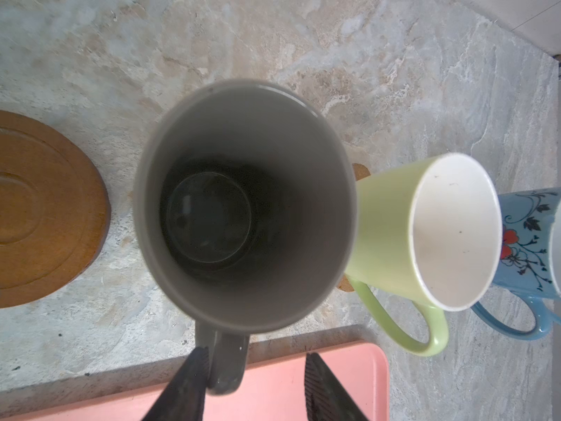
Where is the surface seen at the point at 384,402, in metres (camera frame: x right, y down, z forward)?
(0.112, 0.195, 0.258)

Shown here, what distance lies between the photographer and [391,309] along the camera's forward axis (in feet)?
0.912

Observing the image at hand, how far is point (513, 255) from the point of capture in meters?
0.222

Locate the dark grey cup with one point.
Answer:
[244, 204]

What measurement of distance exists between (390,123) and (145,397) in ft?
1.121

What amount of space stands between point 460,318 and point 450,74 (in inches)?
11.94

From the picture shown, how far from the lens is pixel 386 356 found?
9.94 inches

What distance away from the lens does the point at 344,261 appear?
0.093 metres

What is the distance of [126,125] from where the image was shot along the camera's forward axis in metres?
0.165

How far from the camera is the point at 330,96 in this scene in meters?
0.254

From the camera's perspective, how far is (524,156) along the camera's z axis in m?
0.426

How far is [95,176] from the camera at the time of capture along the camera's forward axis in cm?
14.7

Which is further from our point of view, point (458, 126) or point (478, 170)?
point (458, 126)

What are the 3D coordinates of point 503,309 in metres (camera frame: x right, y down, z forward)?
(0.331, 0.140, 0.382)

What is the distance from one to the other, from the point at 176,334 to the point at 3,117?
172mm

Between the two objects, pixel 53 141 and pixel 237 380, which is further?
pixel 53 141

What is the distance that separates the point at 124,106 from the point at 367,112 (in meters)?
0.236

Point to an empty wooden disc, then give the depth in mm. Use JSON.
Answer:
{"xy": [11, 207], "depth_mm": 128}
